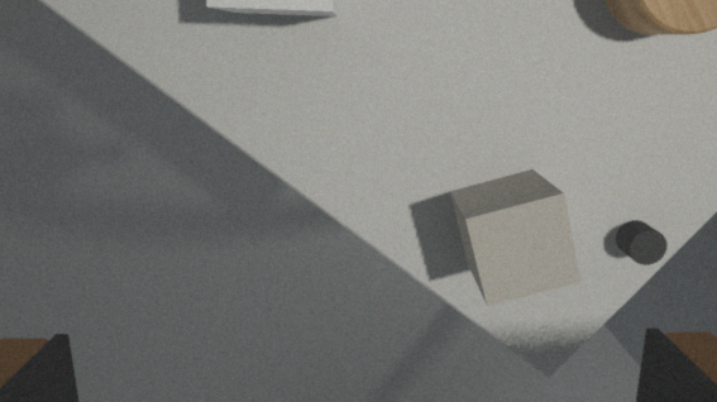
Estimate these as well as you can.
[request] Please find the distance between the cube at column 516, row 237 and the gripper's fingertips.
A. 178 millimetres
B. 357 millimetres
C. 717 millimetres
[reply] A. 178 millimetres
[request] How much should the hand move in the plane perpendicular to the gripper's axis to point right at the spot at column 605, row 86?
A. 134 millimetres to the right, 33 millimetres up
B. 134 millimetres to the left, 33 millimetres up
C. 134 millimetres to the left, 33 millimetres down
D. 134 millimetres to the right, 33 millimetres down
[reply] A. 134 millimetres to the right, 33 millimetres up
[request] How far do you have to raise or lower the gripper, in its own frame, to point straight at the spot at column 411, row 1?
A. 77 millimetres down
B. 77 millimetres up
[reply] B. 77 millimetres up
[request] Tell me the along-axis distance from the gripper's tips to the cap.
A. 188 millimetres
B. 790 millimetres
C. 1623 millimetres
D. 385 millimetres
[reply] A. 188 millimetres
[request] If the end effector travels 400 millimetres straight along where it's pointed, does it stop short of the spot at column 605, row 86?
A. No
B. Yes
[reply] A. No
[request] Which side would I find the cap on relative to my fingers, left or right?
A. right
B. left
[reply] A. right
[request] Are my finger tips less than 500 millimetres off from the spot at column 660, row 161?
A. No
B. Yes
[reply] B. Yes
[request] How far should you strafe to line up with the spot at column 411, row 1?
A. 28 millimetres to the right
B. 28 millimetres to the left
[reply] A. 28 millimetres to the right
